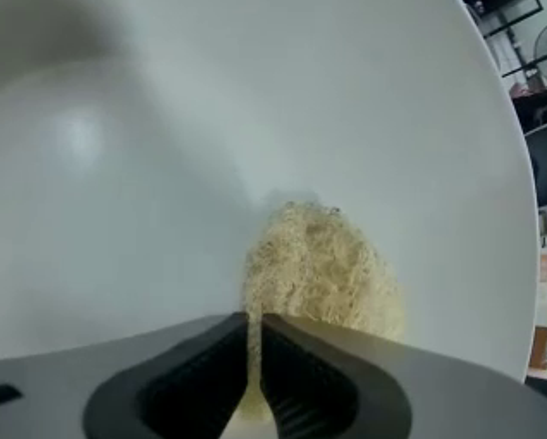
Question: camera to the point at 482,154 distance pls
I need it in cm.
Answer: 9.5 centimeters.

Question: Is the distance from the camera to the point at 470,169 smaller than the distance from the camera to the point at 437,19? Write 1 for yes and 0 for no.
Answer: 0

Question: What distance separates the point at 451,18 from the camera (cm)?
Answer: 7.6 centimeters.

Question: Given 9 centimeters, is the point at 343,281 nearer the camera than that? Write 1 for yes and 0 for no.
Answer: 0

